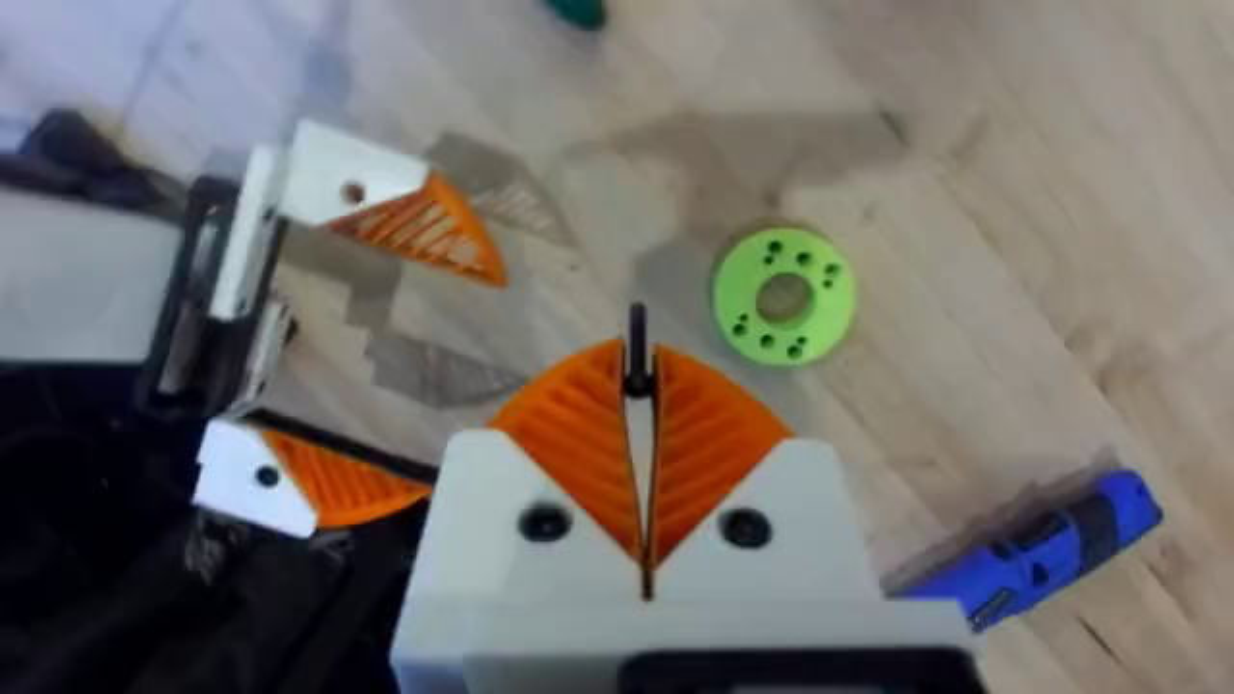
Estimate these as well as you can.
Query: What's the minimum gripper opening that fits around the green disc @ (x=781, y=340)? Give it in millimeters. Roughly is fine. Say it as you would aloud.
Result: eighty-seven millimetres
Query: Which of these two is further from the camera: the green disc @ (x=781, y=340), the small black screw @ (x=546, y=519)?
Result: the green disc
